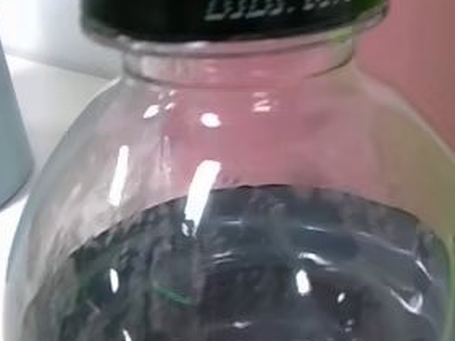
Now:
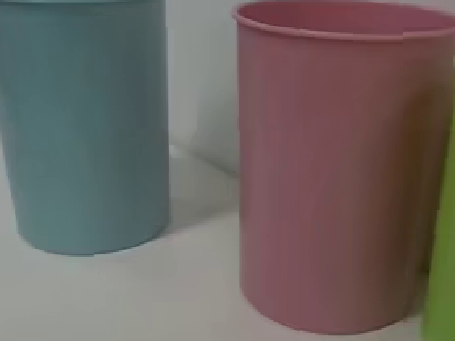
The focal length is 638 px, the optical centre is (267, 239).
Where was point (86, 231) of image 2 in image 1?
out of view
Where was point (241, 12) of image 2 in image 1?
out of view
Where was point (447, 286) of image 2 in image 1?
out of view
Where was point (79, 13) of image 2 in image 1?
out of view
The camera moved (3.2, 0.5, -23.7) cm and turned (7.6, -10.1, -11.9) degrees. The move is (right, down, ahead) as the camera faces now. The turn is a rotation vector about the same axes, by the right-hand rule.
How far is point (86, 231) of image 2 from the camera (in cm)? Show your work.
Match in image 1: out of view, so can't triangulate
Depth by eye ≈ 56.6 cm
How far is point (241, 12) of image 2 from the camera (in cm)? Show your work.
Match in image 1: out of view, so can't triangulate
Depth by eye ≈ 46.0 cm
